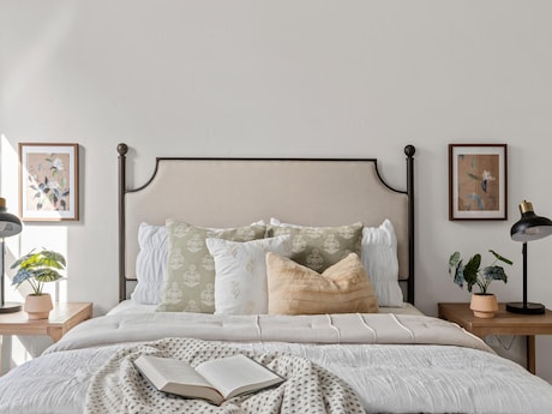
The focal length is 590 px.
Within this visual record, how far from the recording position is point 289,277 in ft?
8.23

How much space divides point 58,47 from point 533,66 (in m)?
2.65

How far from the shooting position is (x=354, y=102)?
10.8 ft

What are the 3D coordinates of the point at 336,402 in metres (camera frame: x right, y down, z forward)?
(0.14, 0.44, 1.35)

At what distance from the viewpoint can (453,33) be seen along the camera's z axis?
3.30 metres

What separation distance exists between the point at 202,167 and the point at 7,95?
1154 millimetres

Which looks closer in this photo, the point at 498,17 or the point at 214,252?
the point at 214,252

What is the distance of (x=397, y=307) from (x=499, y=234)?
32.6 inches

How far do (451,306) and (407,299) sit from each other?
0.24 m

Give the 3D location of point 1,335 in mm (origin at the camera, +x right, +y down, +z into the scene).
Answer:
(-1406, 658, 3059)

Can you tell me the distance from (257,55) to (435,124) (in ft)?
3.48

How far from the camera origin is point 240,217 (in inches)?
127

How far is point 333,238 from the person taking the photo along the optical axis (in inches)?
112

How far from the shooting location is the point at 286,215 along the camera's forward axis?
322 centimetres

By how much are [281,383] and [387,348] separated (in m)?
0.60

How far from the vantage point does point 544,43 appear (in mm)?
3311

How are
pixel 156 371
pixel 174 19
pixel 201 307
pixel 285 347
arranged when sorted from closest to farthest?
pixel 156 371 → pixel 285 347 → pixel 201 307 → pixel 174 19

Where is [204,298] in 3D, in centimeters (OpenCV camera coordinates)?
(-32, 41, 269)

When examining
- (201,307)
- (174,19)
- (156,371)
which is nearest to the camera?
(156,371)

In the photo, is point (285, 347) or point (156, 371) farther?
point (285, 347)

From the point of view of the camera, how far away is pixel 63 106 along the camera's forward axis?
328 cm

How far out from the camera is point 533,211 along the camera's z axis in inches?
118

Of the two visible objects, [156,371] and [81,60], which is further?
[81,60]
